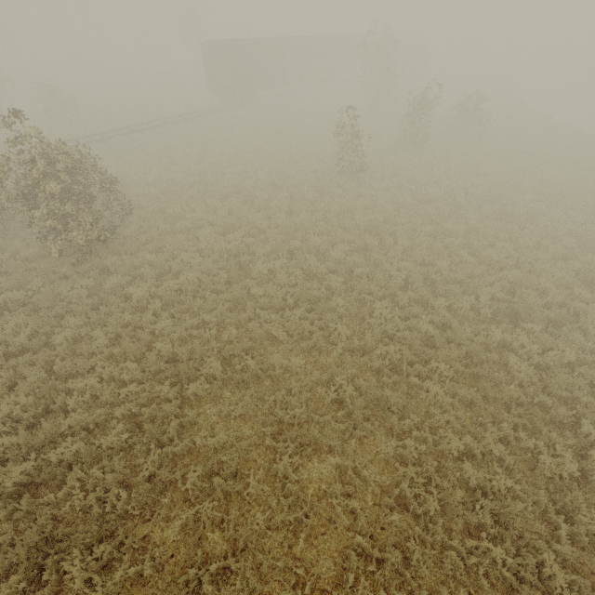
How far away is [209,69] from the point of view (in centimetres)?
2705

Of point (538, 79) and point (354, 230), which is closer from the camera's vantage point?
point (354, 230)

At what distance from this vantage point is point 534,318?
8.91 m

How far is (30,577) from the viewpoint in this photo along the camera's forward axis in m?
4.87

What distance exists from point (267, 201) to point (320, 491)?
1286 centimetres

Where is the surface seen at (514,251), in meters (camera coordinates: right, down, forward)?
(8.23, -1.75, 11.28)

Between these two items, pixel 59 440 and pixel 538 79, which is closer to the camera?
pixel 59 440

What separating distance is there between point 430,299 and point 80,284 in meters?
11.8

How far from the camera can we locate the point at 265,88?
29797mm

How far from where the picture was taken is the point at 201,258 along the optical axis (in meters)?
11.4

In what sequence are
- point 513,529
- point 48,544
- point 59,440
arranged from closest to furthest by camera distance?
point 48,544 < point 513,529 < point 59,440

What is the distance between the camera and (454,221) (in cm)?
1295

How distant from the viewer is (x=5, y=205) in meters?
11.7

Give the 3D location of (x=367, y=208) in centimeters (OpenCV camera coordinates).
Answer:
(340, -430, 1442)

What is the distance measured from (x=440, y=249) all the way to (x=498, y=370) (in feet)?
16.0

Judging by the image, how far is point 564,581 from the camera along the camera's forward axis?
4.48 metres

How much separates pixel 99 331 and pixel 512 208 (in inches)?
692

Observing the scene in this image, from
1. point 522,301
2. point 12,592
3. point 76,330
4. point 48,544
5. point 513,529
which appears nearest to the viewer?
point 12,592

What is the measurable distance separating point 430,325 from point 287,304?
4314mm

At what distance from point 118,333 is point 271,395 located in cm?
493

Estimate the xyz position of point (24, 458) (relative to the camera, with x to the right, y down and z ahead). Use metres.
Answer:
(-5.80, 3.43, 6.32)

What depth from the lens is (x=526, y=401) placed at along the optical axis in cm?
734

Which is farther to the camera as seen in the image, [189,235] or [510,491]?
[189,235]
